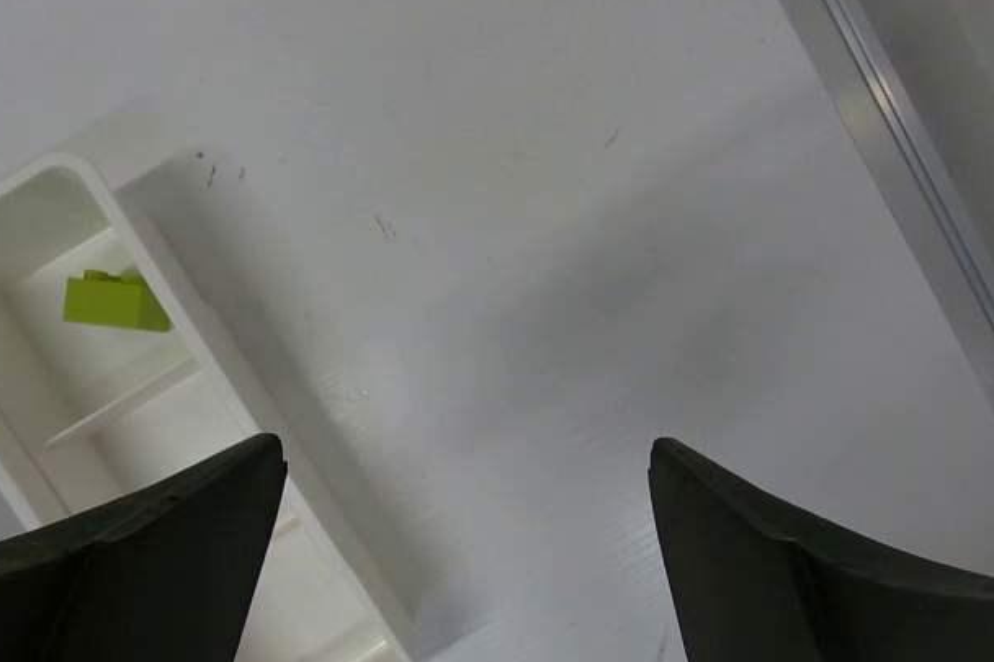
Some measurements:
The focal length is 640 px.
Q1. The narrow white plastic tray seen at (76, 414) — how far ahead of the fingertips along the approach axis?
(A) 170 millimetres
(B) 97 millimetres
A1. B

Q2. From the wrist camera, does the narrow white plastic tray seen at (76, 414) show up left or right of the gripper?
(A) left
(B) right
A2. A

